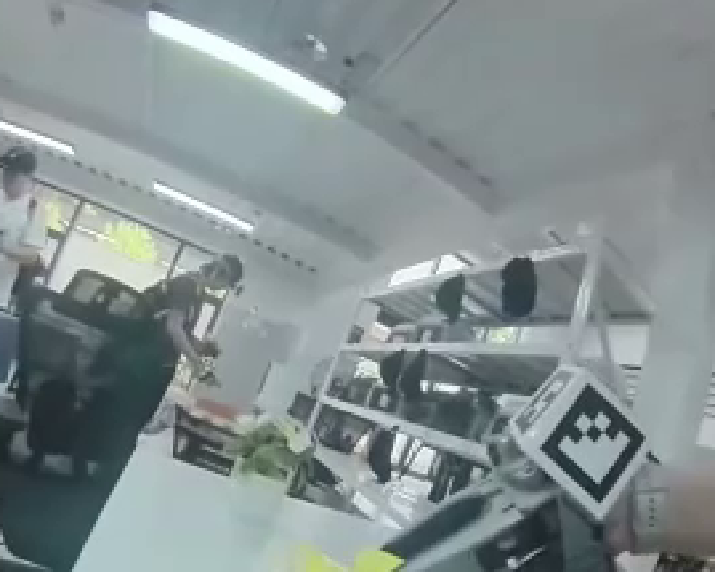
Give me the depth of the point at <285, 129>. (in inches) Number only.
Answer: 129.9
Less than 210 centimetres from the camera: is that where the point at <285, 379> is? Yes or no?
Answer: no
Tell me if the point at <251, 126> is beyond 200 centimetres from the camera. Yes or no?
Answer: yes
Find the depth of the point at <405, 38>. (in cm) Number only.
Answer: 220.4
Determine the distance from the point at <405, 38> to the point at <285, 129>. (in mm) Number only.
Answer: 1382
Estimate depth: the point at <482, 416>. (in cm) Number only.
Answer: 169.7
